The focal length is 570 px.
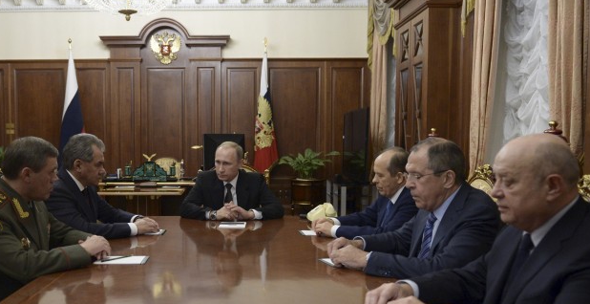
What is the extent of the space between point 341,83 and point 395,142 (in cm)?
291

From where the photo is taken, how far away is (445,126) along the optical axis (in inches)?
190

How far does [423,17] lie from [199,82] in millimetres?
4578

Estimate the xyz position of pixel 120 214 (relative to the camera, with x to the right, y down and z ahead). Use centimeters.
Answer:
(-120, 43, 396)

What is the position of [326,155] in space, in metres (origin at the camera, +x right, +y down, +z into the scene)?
(0.47, 0.05, 8.45)

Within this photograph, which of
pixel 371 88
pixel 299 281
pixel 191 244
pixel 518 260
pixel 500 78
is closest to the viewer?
pixel 518 260

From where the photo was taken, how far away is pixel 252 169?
5.69 metres

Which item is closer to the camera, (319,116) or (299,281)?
(299,281)

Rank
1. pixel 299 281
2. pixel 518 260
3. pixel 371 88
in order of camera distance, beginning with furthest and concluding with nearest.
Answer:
1. pixel 371 88
2. pixel 299 281
3. pixel 518 260

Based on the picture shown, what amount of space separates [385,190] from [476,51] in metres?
1.40

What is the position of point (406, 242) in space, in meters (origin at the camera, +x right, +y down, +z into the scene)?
(0.60, 0.49, 3.12)

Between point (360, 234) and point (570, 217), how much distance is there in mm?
1836

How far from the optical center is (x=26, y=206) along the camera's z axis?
2.63m

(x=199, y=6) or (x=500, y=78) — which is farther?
(x=199, y=6)

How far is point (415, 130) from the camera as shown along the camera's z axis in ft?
17.4

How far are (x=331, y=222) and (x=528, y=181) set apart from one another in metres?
1.96

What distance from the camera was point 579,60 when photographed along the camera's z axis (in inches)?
113

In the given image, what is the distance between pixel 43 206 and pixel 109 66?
6.09 meters

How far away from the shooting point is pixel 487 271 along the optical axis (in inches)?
83.0

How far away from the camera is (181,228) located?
3.81 m

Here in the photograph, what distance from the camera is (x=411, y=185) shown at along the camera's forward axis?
273cm

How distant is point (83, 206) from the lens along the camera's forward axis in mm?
3598
